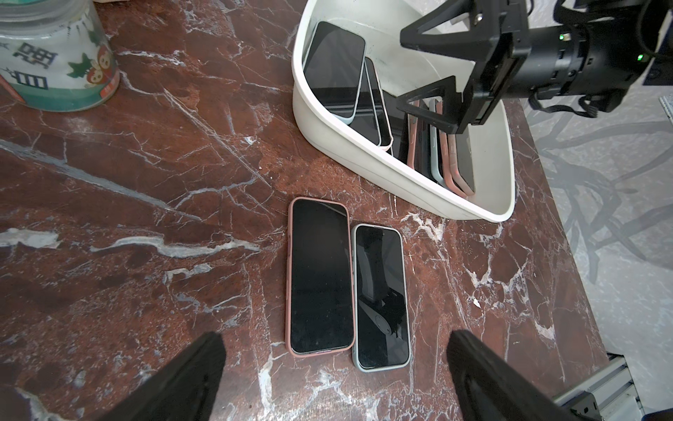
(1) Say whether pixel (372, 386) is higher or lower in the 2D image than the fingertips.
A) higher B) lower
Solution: B
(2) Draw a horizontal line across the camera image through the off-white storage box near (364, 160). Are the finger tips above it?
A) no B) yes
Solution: A
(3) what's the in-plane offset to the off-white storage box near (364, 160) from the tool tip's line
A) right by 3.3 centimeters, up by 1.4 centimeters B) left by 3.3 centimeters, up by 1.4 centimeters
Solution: A
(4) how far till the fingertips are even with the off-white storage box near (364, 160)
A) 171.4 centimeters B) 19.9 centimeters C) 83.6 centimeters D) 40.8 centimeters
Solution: B
